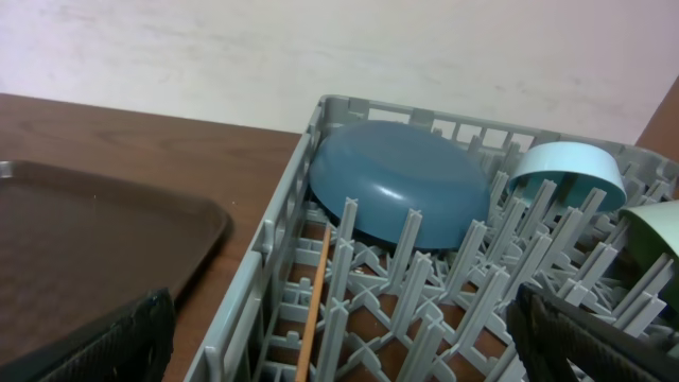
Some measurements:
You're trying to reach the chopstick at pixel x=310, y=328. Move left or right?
left
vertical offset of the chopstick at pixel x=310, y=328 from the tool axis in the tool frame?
down by 13.0 centimeters
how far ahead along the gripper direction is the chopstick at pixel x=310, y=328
11.9 centimeters
